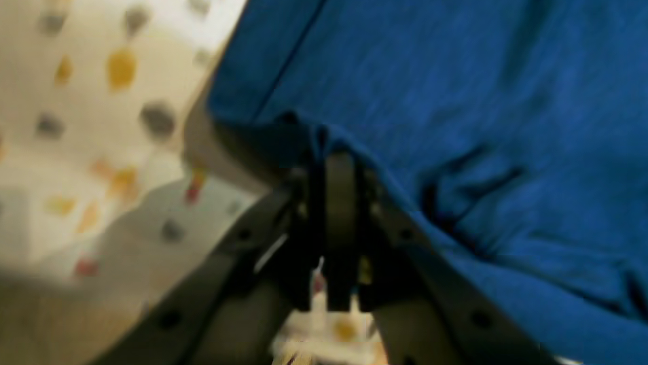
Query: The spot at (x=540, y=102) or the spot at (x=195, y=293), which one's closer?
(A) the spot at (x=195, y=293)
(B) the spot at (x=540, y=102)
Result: A
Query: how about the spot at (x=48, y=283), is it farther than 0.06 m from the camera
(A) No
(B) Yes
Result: B
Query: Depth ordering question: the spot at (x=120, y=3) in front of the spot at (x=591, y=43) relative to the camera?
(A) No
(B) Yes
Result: B
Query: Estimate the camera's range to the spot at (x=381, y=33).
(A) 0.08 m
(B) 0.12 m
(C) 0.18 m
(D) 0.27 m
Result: C
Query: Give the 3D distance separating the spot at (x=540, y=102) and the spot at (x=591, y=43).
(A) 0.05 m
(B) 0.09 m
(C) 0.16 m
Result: A
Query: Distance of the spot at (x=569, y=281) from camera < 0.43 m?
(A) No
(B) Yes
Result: B
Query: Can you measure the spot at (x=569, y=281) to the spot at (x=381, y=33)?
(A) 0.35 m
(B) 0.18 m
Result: B
